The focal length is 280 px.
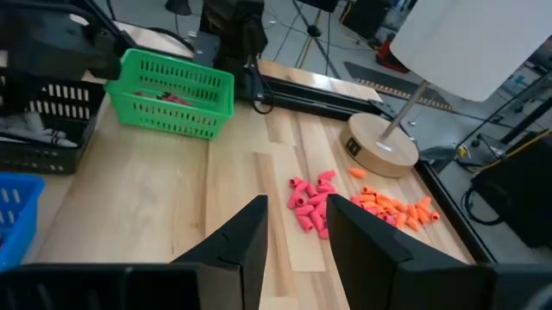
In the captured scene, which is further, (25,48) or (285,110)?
(285,110)

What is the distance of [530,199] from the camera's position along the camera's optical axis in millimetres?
1784

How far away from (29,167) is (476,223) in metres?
2.28

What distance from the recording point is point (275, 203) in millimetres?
356

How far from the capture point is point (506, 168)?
186.6cm

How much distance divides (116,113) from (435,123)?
3.13 metres

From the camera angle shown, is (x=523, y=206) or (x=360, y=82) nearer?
(x=523, y=206)

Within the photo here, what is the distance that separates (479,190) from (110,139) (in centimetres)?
235.2

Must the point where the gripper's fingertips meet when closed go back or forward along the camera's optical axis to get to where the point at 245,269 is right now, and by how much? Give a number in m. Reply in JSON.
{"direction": "back", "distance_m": 0.047}

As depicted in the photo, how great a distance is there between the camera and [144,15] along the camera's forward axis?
2.49 m

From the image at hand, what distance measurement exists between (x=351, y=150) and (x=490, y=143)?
2.90 meters

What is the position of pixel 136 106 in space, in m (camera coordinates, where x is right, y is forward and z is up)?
(-0.168, 0.339, 0.061)

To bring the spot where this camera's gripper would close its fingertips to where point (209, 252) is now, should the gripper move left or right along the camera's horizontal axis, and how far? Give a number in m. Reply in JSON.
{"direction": "left", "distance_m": 0.025}

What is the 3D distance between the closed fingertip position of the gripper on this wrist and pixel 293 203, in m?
0.25

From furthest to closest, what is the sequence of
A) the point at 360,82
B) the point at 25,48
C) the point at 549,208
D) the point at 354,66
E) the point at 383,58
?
the point at 383,58 → the point at 354,66 → the point at 360,82 → the point at 549,208 → the point at 25,48

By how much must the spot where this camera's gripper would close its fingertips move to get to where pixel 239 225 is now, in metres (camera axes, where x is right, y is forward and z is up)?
(-0.020, -0.032, 0.000)

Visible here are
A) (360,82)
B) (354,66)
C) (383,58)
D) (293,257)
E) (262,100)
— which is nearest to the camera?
(293,257)

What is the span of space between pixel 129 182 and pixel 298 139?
0.863 ft

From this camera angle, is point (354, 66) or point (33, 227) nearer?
point (33, 227)

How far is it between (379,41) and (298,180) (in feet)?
13.34

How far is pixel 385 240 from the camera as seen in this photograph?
6.9 cm

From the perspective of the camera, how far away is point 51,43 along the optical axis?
21.0 centimetres

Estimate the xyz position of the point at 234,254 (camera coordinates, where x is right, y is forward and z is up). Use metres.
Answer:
(-0.009, 0.061, -0.021)

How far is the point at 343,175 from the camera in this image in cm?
44.2

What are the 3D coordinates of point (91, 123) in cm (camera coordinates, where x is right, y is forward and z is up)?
(-19.5, 29.5, 3.5)

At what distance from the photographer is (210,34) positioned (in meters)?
0.56

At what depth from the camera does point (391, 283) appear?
6.1 cm
